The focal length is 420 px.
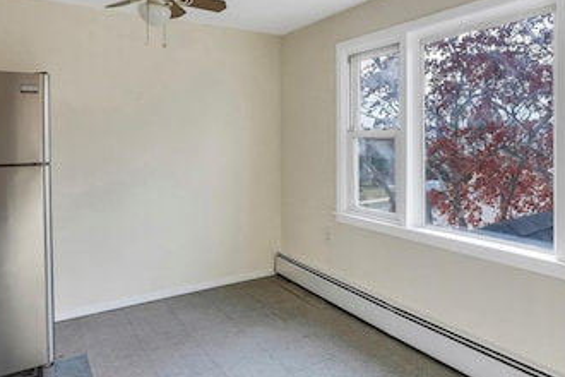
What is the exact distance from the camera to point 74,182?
11.1 feet

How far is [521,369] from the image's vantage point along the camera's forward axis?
2.20 metres

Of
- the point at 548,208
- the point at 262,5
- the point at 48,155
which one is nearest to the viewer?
the point at 548,208

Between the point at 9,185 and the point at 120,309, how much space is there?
1.54 m

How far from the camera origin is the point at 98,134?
341 centimetres

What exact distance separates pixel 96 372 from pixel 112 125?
1.78 meters

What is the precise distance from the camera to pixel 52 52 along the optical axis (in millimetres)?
3162

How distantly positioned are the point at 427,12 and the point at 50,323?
2.99 metres

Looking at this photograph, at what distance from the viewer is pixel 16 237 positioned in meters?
2.51

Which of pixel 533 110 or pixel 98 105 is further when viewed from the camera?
pixel 98 105

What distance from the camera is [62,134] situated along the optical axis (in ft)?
10.8

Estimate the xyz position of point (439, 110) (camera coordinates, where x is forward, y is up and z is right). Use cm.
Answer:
(271, 54, 107)

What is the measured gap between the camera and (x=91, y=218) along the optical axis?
3.46 meters

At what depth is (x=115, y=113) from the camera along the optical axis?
345 centimetres

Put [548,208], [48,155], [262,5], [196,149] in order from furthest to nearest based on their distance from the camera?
[196,149]
[262,5]
[48,155]
[548,208]

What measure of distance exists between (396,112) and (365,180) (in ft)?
2.15

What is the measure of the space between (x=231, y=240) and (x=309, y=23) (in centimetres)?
217

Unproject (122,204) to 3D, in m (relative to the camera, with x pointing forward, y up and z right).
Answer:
(3.57, -0.10, -1.30)

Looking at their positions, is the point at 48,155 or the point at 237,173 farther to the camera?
the point at 237,173

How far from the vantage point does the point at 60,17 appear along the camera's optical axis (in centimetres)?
315

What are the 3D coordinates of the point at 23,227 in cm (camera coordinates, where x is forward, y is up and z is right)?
(253, -19, -147)

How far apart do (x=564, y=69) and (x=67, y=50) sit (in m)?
3.34

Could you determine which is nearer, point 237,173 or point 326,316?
point 326,316
